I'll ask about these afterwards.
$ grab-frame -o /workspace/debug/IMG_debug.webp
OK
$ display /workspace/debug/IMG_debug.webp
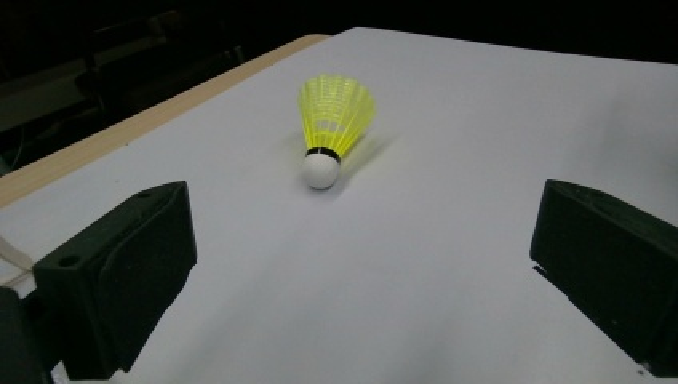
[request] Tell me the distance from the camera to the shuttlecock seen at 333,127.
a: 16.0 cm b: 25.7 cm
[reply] b
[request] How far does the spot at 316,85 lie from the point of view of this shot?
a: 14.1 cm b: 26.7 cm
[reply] b
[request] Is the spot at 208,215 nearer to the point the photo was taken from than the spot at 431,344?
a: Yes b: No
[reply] b
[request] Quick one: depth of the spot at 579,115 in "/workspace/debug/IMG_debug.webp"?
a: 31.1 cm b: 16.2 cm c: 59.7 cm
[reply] a
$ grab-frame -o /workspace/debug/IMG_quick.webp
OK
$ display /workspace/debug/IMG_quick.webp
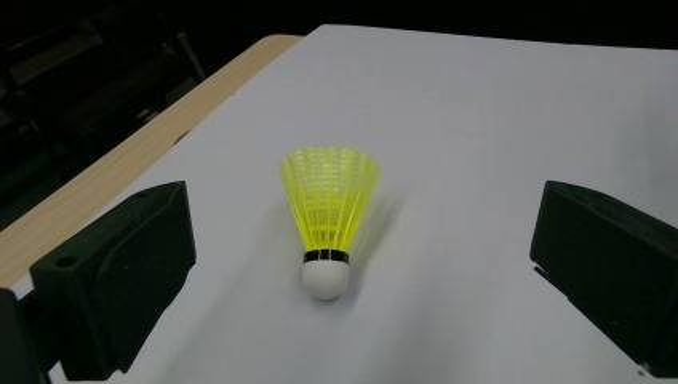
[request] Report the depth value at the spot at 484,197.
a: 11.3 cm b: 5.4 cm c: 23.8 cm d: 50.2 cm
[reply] c
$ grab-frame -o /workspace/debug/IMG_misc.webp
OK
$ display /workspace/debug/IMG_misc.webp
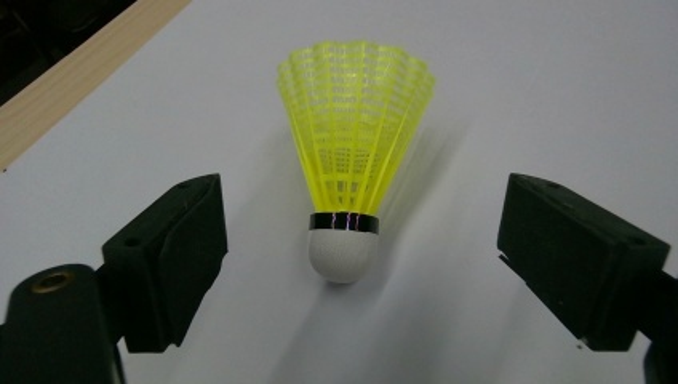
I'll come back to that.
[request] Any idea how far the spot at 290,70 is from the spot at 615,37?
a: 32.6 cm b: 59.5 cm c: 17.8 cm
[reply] c
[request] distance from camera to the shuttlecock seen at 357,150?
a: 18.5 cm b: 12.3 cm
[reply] b
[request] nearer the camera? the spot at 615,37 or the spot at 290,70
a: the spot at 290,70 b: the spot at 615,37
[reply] a
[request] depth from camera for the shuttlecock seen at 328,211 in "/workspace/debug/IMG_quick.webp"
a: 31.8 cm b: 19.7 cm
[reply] b
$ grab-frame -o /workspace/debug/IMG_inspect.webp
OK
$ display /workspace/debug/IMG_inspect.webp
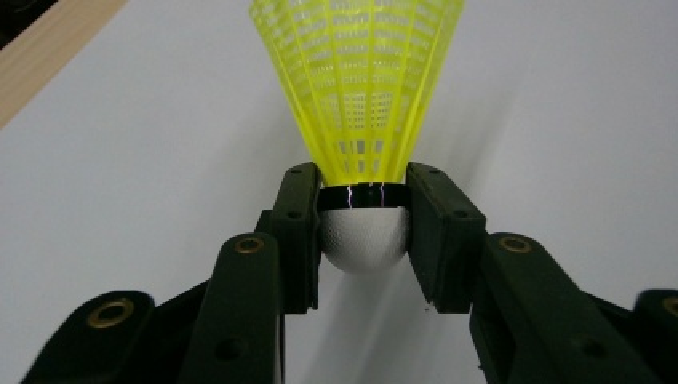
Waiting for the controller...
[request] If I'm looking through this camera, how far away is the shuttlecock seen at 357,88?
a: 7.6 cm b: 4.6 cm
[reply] a
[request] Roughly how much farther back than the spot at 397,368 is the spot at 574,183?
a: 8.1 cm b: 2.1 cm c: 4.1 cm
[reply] b
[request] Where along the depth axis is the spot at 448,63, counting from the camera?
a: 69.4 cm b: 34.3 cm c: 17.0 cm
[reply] c
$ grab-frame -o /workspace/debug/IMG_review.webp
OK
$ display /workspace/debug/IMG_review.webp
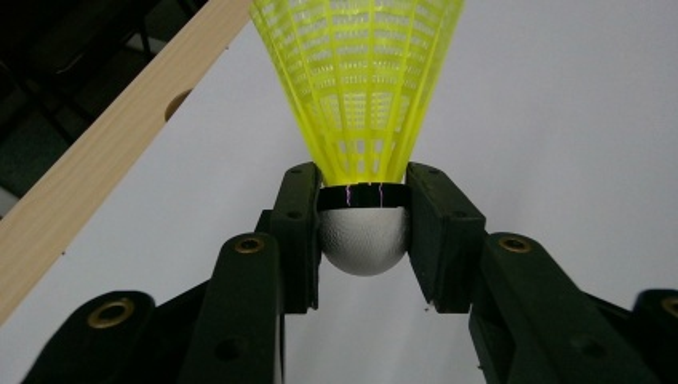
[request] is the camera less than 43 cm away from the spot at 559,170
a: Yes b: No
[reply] a
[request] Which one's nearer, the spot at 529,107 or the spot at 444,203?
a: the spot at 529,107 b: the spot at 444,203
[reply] b
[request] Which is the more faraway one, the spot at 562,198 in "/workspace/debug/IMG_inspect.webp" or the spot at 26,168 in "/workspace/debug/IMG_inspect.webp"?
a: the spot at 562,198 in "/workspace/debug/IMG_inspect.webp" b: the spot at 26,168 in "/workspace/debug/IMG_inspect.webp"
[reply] b
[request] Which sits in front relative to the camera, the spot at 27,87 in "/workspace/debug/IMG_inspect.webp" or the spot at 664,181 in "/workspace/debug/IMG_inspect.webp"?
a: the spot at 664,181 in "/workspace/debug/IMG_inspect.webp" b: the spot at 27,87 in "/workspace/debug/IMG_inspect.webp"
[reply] a
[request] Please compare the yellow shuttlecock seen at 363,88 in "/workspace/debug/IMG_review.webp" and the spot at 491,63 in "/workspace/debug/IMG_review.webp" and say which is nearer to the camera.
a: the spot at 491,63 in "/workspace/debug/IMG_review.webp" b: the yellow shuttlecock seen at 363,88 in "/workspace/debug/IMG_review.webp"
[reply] b
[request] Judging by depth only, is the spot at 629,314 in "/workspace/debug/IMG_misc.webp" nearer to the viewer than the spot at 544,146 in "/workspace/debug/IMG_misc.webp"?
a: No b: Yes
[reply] b
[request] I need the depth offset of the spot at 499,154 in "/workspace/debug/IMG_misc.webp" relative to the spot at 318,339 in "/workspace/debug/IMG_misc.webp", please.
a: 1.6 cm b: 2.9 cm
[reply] b
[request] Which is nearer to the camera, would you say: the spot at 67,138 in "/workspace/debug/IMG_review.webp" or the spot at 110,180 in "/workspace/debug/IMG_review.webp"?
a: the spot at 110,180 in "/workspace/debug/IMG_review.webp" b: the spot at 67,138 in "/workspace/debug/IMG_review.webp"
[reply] a
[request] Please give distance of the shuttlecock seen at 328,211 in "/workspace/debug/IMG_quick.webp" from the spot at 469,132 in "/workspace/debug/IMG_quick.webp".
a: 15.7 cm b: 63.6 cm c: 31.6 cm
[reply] a
